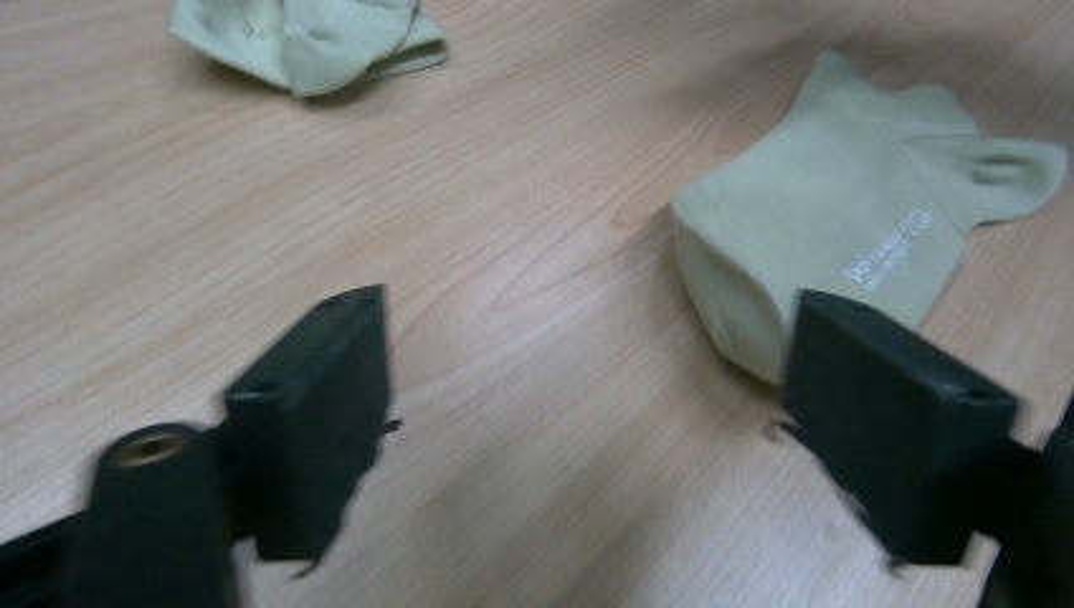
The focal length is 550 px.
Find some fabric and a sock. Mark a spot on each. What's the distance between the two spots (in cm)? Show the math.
Fabric: pixel (310, 44), depth: about 18.6 cm
Sock: pixel (839, 211), depth: about 18.7 cm
Gap across the image: about 18.9 cm
Depth gap = 18.7 - 18.6 = 0.1 cm
Distance = sqrt(gap across the image^2 + depth gap^2) = sqrt(18.9^2 + 0.1^2) = 18.9 cm
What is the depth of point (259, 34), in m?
0.193
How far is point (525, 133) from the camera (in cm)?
19.5
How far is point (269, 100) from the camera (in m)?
0.191
